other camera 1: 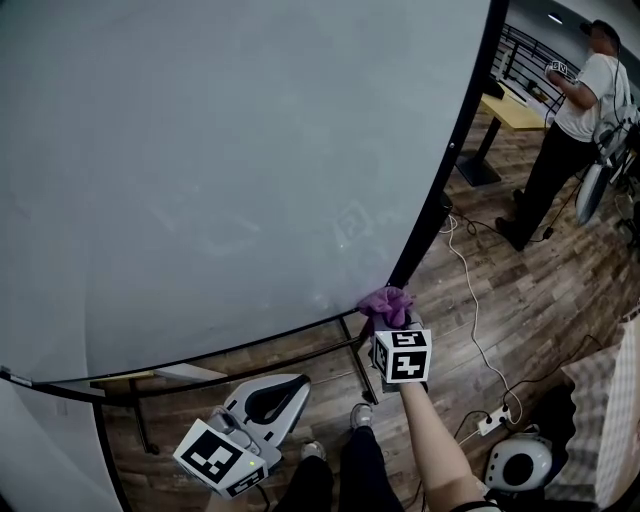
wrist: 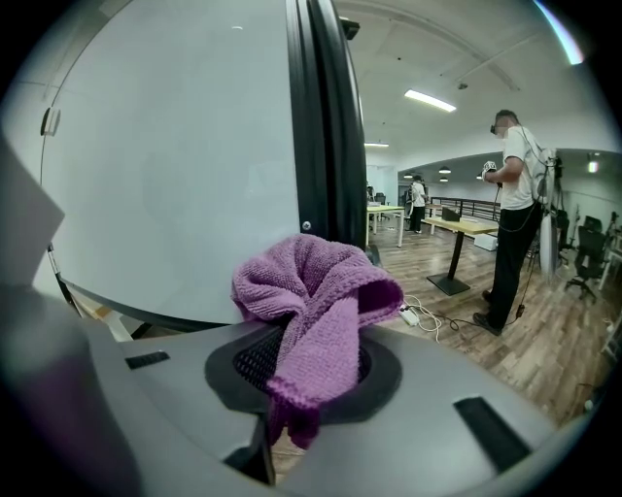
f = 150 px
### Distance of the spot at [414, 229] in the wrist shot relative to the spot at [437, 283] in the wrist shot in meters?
2.58 meters

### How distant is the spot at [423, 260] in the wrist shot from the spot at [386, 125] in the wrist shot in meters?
4.10 meters

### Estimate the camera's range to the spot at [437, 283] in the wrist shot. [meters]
1.31 meters

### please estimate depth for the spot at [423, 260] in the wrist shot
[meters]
1.91 meters

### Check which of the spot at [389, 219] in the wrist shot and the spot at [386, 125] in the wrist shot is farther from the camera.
The spot at [389, 219] in the wrist shot

